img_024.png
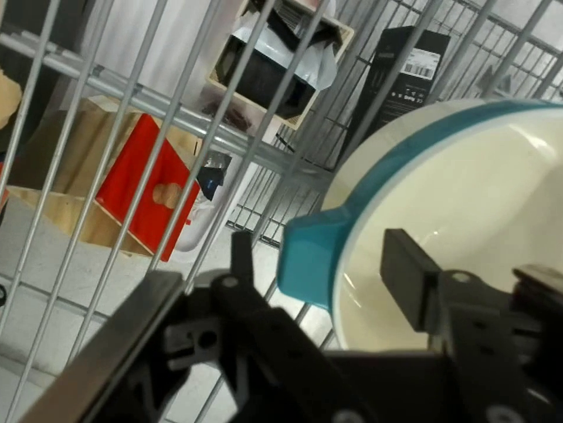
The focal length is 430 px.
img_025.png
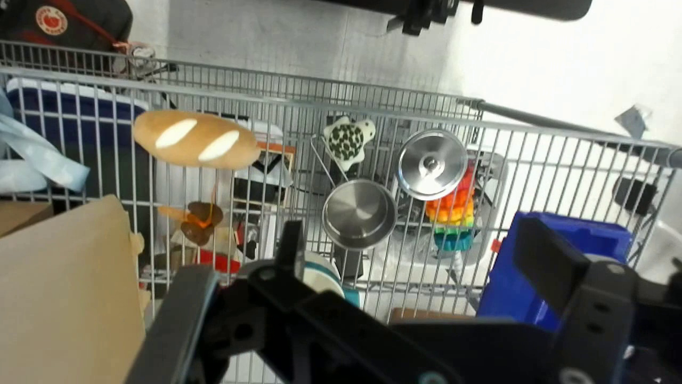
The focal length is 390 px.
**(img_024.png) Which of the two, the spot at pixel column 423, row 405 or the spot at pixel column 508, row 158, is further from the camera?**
spot at pixel column 508, row 158

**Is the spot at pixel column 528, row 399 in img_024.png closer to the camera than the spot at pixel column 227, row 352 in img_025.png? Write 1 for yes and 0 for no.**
1

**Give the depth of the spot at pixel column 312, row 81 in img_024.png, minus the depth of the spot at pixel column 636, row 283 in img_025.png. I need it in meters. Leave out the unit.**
0.415

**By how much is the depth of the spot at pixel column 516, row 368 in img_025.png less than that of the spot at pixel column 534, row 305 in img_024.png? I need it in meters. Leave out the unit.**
0.036

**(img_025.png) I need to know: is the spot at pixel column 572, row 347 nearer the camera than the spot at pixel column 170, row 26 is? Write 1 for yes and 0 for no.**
1

